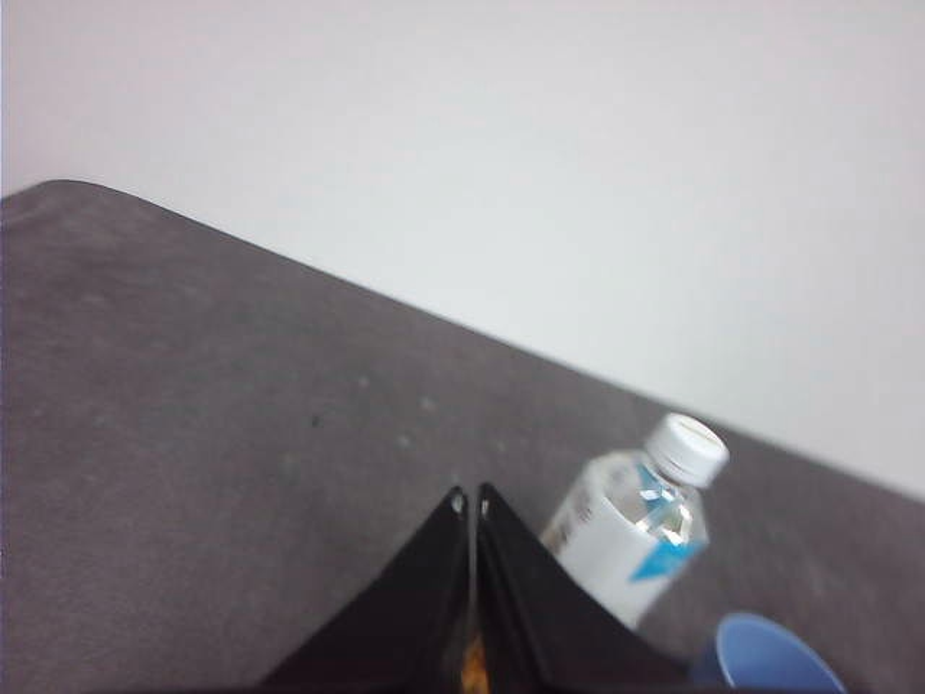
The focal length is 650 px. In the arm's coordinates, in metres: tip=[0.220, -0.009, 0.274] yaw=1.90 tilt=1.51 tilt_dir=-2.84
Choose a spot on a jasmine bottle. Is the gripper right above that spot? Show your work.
Jasmine bottle: pixel (636, 531)
Spot straight below the gripper: below the picture
Error right in the picture: about 0.109 m
Error up in the picture: about 0.132 m
Picture right, in the arm's axes = (cos(yaw), sin(yaw)) = (cos(1.90), sin(1.90)) = (-0.323, 0.946)
Picture up, in the arm's axes = (-sin(yaw), cos(yaw)) = (-0.946, -0.323)
Move = error right * picture right + error up * picture up = 0.109 * (-0.323, 0.946) + 0.132 * (-0.946, -0.323) = (-0.160, 0.060) m
Target = tip + move = (0.220, -0.009) + (-0.160, 0.060) = (0.060, 0.051) m
Distance to move = sqrt((-0.160)^2 + 0.060^2) = 0.171 m
Lined up (within 0.02 m)? 0.171 >= 0.02, so no
